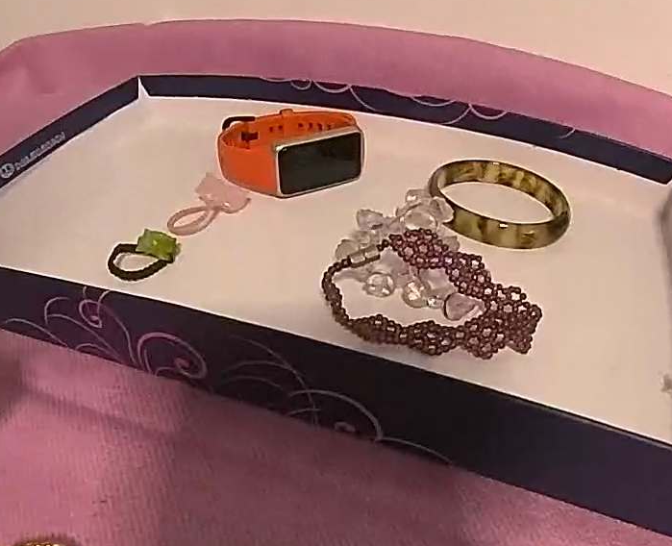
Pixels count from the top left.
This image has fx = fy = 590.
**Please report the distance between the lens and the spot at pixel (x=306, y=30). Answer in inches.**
14.7

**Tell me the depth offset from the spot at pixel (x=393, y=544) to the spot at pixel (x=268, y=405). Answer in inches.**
1.2

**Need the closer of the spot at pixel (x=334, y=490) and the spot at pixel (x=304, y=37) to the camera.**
spot at pixel (x=334, y=490)

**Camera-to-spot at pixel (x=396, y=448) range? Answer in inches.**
5.8

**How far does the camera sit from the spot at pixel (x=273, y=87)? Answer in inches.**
12.1

